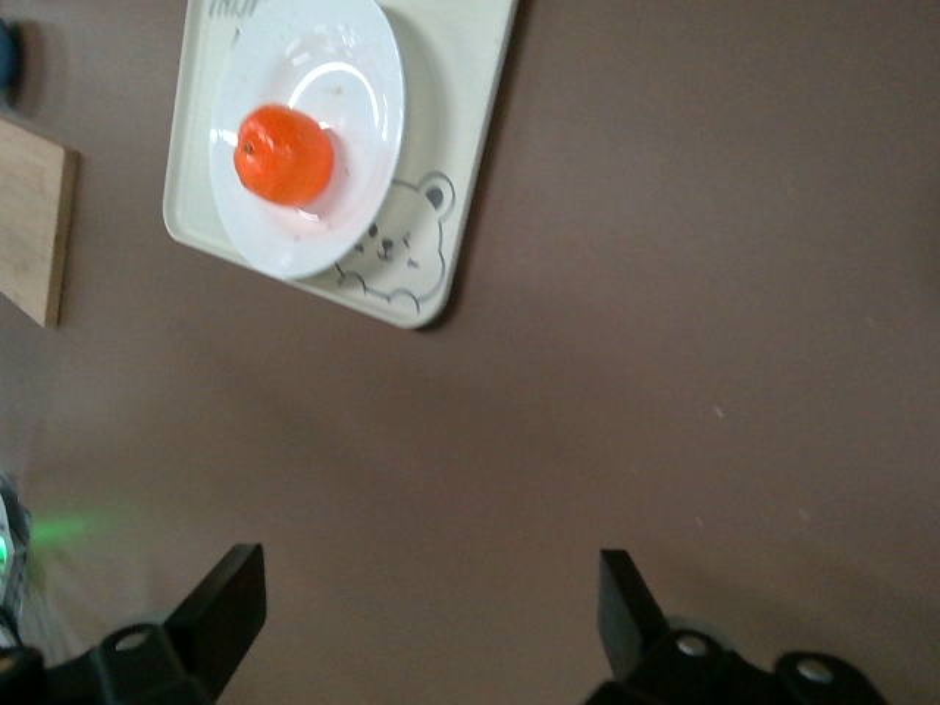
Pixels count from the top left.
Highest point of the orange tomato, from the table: 6.8 cm
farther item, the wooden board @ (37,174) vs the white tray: the wooden board
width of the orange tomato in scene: 7.0 cm
